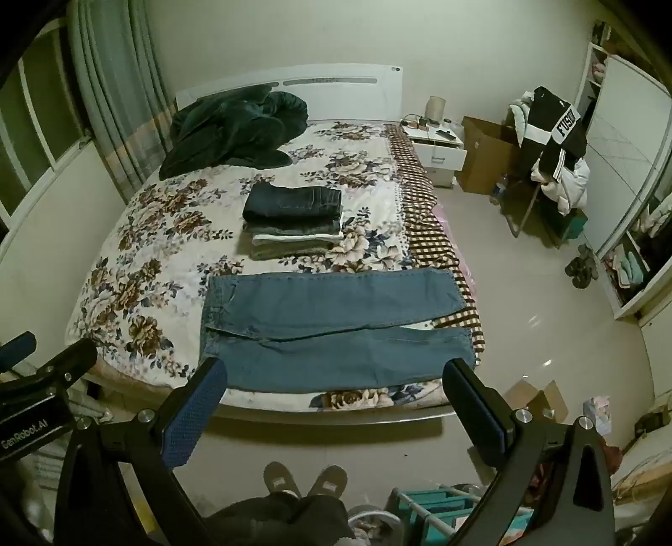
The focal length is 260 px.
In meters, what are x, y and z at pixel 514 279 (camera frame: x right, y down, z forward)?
(1.289, -0.041, 1.572)

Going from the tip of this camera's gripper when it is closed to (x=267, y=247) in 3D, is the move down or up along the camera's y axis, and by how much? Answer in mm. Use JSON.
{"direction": "up", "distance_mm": 179}

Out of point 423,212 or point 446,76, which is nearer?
point 423,212

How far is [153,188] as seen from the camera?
1.341 metres

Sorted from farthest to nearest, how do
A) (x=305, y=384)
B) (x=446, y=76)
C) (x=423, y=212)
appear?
(x=446, y=76), (x=423, y=212), (x=305, y=384)

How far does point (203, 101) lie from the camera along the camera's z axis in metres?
1.564

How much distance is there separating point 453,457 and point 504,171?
2.238 m

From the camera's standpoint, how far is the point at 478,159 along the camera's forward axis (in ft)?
5.946

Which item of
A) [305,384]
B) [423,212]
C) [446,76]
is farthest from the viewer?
[446,76]

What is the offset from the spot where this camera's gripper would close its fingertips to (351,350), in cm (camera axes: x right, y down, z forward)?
(4.6, 16.4, 66.1)

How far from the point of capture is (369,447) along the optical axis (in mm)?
1041

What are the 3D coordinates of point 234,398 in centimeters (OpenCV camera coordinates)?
(-32.4, 35.9, 72.9)

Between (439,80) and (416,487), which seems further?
(439,80)

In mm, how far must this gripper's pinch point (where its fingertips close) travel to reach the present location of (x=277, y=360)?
702

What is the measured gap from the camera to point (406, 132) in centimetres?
174.8

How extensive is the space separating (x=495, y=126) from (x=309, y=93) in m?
1.781

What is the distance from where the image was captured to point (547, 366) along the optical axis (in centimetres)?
117.8

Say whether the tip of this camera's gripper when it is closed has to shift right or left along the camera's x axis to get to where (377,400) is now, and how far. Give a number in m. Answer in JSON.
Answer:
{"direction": "right", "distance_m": 0.123}

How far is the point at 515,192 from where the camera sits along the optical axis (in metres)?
1.937

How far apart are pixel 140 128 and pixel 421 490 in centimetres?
298.1

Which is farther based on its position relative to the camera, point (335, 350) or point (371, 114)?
point (371, 114)

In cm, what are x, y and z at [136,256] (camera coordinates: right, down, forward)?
(-99.9, -14.5, 101.0)

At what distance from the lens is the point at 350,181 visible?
4.188 feet

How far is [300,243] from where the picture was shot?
3.111 ft

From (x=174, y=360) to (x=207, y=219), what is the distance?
696 mm

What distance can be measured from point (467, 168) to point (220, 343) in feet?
7.699

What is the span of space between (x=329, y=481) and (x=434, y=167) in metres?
2.231
